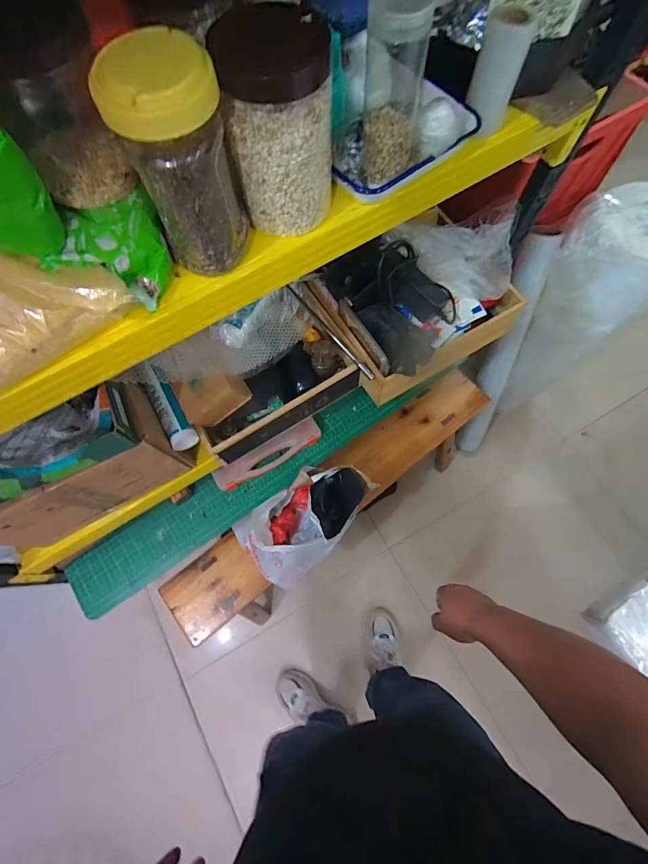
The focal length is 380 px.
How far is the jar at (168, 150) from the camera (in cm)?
32.3
